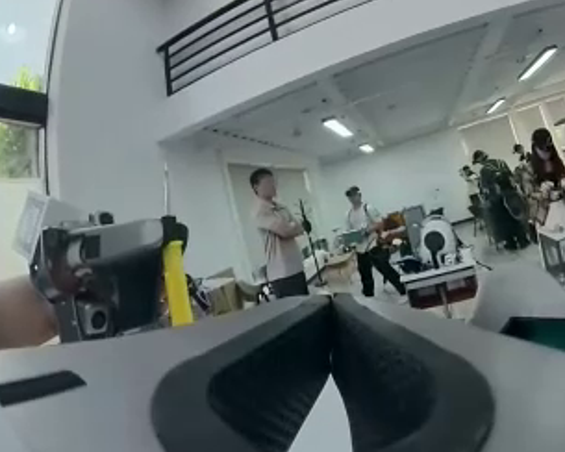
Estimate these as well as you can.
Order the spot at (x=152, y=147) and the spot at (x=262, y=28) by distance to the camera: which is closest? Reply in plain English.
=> The spot at (x=262, y=28) is in front.
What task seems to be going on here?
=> Unclear, perhaps handling or testing gripper devices
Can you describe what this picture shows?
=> A wide-angle view past a gripper's dark-padded fingers shows a bright white room with several people standing around, tables of equipment, a handheld device with a yellow part on the left, and a black-railed balcony above.
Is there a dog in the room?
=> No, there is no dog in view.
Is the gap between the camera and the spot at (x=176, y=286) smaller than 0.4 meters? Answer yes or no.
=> yes
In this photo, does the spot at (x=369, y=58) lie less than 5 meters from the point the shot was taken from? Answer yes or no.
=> yes
